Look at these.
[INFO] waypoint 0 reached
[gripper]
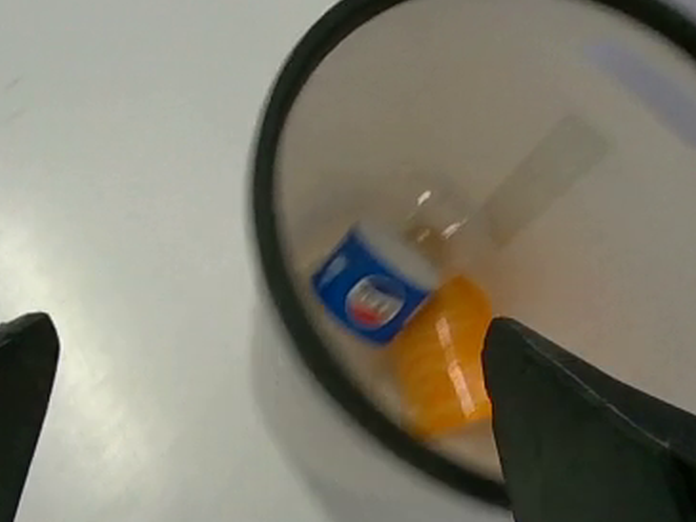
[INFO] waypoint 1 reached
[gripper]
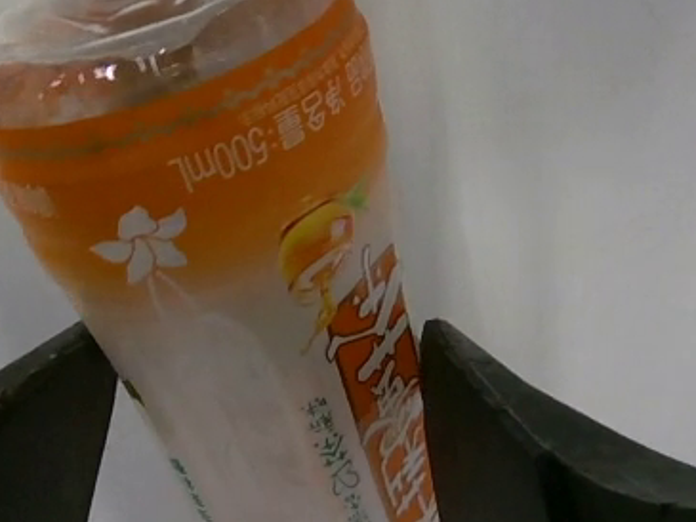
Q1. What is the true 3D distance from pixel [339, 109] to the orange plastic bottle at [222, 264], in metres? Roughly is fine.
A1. 0.03 m.

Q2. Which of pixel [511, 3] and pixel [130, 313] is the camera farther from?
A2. Pixel [511, 3].

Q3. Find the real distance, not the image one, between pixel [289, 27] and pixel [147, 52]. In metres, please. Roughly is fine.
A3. 0.02 m.

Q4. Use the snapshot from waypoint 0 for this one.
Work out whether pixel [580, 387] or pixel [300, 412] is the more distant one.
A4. Pixel [300, 412].

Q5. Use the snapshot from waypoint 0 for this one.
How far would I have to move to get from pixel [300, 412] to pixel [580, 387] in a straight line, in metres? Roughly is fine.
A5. 0.35 m.

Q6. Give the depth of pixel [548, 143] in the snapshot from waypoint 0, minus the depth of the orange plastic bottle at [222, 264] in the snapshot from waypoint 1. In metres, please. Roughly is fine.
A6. 0.25 m.

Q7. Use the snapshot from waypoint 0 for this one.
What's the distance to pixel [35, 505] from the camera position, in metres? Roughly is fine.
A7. 0.40 m.

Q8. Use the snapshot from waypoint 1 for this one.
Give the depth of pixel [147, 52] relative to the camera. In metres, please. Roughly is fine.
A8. 0.09 m.

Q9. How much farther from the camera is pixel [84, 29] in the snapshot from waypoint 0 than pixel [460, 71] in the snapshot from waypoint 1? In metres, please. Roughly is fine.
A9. 0.33 m.

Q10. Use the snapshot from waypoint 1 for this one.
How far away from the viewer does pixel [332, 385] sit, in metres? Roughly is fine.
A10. 0.12 m.

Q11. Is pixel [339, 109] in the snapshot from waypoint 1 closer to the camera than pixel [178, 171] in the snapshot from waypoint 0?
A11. Yes.

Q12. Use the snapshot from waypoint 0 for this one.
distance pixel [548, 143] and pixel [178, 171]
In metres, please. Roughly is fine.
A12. 0.24 m.

